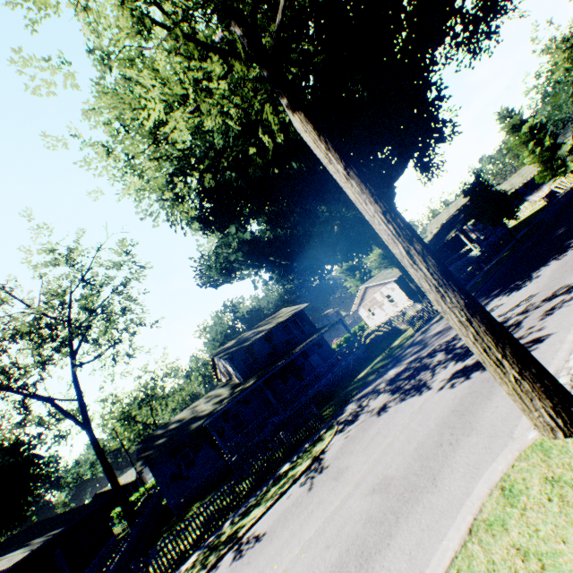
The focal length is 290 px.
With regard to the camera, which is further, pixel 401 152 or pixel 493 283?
pixel 401 152

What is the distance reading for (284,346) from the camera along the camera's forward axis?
31.0 meters

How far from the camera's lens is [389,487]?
751 centimetres

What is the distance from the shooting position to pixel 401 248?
6.23 m

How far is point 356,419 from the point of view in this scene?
45.6 ft

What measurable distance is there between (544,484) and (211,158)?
14.5 metres

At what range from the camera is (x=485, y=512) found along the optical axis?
4.91 m

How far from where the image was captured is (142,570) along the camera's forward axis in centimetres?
1228

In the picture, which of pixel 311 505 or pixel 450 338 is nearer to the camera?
pixel 311 505

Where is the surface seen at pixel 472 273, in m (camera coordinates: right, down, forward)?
(17.54, -1.23, 27.05)

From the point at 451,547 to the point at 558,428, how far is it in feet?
9.26

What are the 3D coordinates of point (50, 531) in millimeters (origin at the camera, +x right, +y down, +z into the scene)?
(-16211, 16827, 19688)

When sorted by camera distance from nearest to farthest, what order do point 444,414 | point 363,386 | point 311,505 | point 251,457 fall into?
point 444,414
point 311,505
point 363,386
point 251,457

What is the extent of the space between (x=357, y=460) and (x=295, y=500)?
2937 mm

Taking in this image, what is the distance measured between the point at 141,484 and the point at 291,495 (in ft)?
235

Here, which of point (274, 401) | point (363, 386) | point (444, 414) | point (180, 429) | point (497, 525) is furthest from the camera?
point (180, 429)

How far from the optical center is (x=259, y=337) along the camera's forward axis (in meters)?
29.3

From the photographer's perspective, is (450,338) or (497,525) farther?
(450,338)

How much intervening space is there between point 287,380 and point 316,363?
12.5 ft

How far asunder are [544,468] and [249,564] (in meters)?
8.72

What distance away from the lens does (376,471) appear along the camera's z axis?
8609mm

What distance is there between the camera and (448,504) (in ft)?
18.8

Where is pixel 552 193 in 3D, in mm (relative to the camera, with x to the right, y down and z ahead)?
(36461, -12685, 39219)
